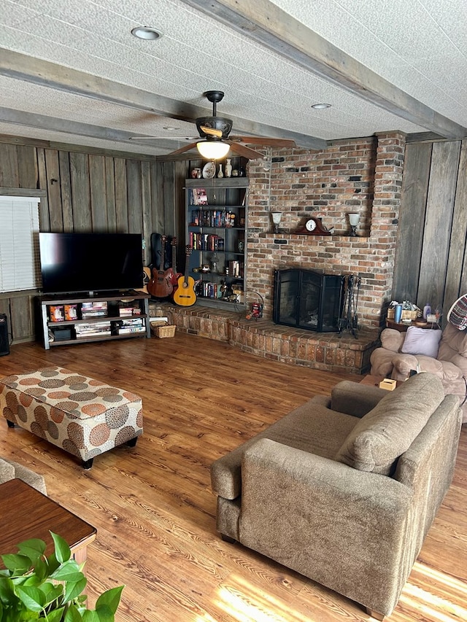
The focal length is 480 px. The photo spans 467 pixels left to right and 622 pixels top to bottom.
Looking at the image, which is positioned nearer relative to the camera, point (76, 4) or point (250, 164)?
point (76, 4)

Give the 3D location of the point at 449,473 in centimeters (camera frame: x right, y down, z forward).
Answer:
(126, 95, 282)

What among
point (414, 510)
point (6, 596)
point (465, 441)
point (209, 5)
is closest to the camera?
point (6, 596)

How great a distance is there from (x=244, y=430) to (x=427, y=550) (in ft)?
5.30

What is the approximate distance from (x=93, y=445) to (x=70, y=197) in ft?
13.7

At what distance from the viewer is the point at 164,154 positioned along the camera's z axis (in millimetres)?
6875

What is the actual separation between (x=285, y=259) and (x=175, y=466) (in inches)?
132

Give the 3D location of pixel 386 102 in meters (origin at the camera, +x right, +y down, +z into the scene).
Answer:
(1.01, -1.37, 3.18)

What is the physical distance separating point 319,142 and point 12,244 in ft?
12.6

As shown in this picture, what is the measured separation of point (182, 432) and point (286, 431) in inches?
47.0

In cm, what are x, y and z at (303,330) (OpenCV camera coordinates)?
(82, 23, 563)

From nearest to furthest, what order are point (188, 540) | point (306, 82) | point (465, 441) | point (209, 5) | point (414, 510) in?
1. point (209, 5)
2. point (414, 510)
3. point (188, 540)
4. point (306, 82)
5. point (465, 441)

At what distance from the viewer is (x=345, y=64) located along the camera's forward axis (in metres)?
2.56

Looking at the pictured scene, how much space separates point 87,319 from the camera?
243 inches

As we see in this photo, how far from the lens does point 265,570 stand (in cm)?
234

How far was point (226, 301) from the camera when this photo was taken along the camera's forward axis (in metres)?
6.68

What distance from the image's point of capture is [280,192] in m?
5.99

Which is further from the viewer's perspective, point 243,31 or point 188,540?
point 188,540

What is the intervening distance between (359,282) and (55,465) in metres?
3.64

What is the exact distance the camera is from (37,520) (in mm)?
1755

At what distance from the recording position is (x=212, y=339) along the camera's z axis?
6.37 m

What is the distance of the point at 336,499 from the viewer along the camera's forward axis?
2.04 meters
